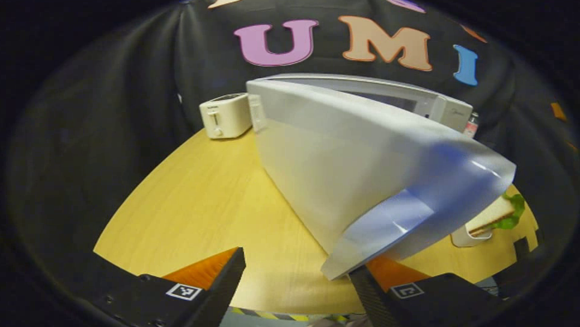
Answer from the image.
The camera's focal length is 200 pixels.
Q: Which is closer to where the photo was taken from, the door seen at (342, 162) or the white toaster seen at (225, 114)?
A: The door.
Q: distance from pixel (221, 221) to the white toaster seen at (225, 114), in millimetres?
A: Roughly 367 mm.
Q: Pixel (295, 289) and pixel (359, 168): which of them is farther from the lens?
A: Pixel (295, 289).
